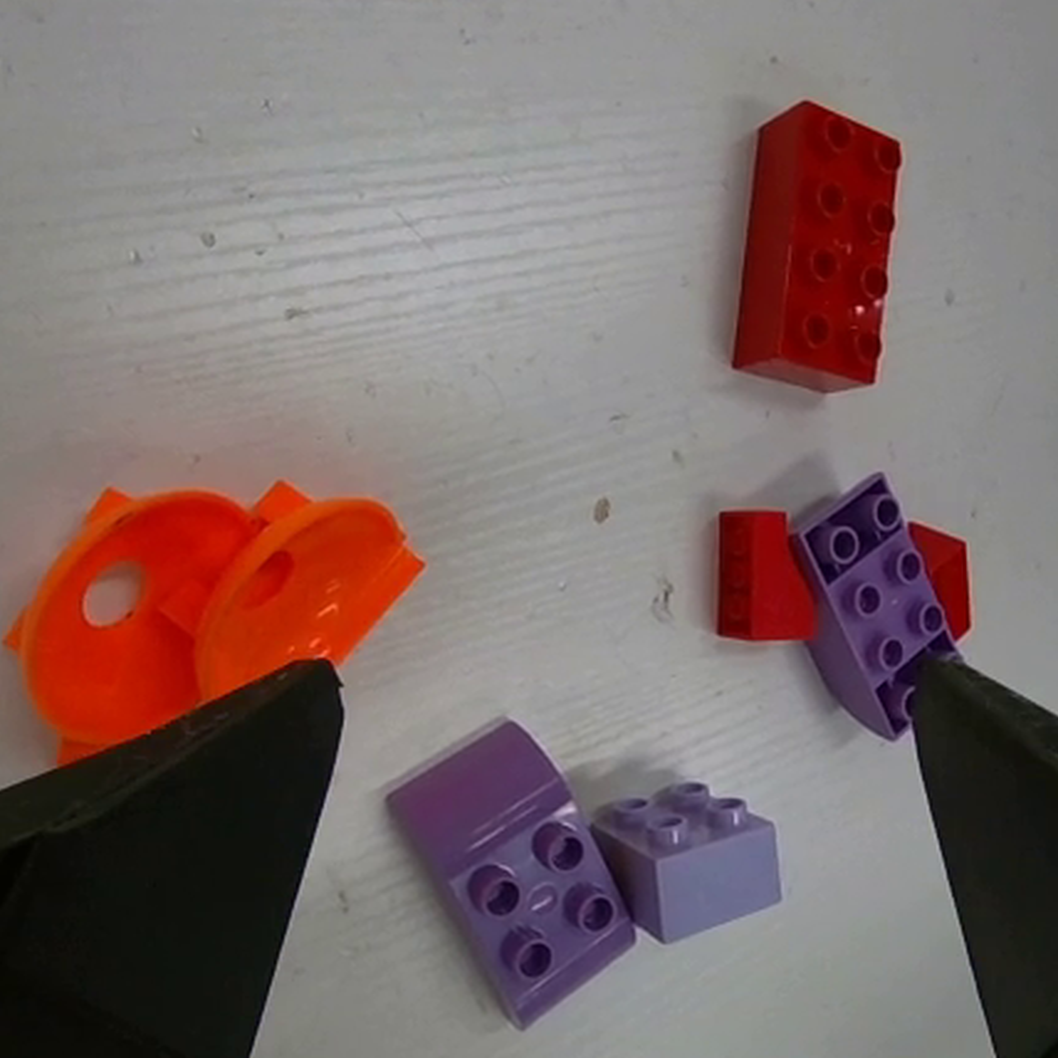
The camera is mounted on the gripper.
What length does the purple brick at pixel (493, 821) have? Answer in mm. 58mm.
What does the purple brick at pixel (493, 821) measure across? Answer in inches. 1.3in.
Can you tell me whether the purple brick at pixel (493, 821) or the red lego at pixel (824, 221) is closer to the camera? The purple brick.
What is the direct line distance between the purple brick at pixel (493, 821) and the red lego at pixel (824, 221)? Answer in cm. 15.7cm.
